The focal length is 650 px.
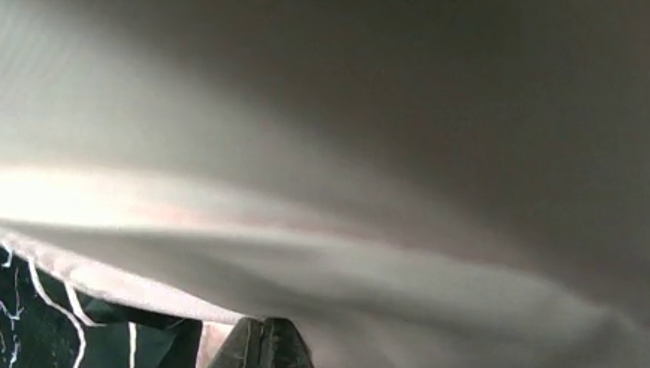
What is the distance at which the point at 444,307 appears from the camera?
4.77 inches

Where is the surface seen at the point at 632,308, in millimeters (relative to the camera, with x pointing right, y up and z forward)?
(50, -21, 107)

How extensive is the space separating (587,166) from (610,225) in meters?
0.010

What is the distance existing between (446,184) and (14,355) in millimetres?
180

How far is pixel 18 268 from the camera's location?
0.708ft

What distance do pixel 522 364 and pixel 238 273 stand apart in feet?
0.198

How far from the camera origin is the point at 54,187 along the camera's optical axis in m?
0.151

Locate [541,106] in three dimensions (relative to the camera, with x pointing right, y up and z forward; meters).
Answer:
(0.036, 0.013, 0.113)

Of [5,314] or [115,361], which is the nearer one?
[115,361]

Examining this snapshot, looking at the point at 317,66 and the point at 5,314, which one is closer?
the point at 317,66

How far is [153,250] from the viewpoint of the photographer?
145mm

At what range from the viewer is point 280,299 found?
137 millimetres

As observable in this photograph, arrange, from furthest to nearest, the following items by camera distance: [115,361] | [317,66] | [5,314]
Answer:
[5,314], [115,361], [317,66]

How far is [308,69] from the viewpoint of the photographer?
0.421ft

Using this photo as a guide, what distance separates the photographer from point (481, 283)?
117 millimetres

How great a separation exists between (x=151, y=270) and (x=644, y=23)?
0.362ft

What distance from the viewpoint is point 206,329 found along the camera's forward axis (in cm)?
16.5

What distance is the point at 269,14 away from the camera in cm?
12.9

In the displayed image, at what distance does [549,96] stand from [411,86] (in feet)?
0.079

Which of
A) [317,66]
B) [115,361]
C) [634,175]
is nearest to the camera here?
[634,175]

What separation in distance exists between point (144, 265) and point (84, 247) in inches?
0.63

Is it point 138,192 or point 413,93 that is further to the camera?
point 138,192

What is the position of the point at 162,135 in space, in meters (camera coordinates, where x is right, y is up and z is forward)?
(-0.035, 0.010, 0.139)
